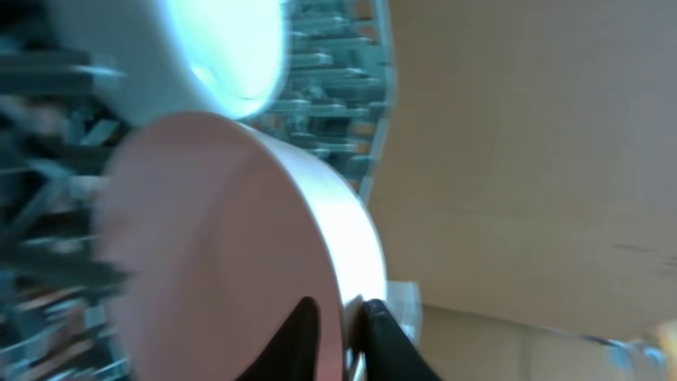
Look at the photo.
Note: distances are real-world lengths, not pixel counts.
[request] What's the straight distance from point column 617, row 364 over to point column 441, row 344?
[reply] approx 56.0cm
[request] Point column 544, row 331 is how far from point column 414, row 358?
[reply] It comes to 143.9cm.
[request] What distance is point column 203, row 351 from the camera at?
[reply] The depth is 12.4cm.
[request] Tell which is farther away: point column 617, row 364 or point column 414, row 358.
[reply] It's point column 617, row 364.
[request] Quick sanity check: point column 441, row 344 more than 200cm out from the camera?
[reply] Nope.
